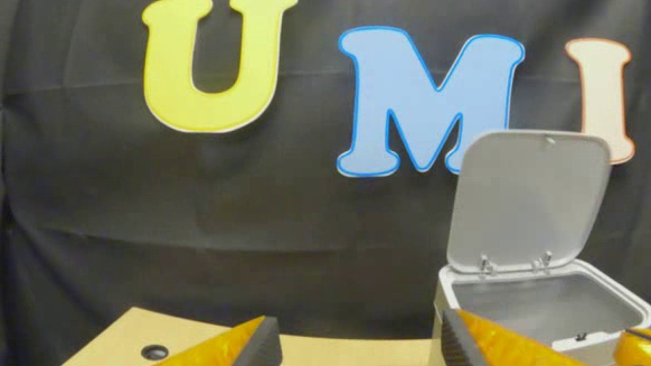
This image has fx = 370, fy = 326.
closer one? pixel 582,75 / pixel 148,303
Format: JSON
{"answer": "pixel 582,75"}

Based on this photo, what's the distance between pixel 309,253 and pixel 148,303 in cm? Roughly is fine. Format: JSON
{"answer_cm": 44}

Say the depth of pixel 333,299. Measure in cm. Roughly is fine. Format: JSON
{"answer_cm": 72}

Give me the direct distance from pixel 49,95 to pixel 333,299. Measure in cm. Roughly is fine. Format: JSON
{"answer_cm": 90}

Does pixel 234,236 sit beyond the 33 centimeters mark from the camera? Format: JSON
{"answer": true}

